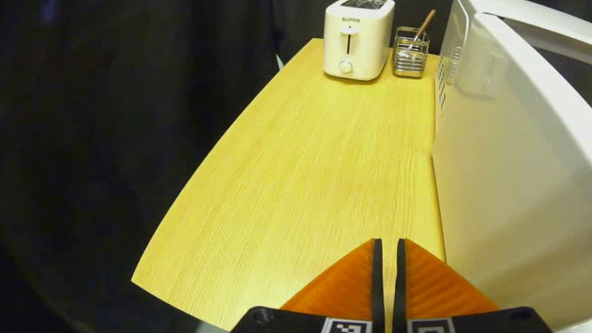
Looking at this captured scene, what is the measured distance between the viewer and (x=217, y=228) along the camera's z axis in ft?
1.090

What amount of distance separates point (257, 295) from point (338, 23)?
1.643 ft

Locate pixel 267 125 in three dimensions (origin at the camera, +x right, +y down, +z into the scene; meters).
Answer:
(-0.048, -0.075, 0.465)

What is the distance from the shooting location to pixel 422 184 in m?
0.355

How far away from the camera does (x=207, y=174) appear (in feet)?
1.289

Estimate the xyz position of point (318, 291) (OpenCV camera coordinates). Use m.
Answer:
(0.005, 0.056, 0.103)

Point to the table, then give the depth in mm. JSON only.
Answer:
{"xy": [294, 180], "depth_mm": 381}

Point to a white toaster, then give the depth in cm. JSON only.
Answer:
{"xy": [357, 37], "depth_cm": 46.3}

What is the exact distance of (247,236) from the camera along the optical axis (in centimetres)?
32.3

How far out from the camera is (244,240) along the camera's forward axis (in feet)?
1.052

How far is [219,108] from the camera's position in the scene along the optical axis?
2.358ft

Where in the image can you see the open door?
(559, 214)

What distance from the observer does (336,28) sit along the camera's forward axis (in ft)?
1.524

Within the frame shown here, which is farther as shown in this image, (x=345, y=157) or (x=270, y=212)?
(x=345, y=157)

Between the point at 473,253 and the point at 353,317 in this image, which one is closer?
the point at 353,317

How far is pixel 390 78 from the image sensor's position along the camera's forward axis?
0.561 metres

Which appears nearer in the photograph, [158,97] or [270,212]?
[270,212]

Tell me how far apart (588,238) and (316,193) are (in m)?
0.310

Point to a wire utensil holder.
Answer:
[411, 50]

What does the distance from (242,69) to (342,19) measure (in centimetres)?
37.7

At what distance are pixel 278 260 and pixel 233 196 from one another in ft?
0.374
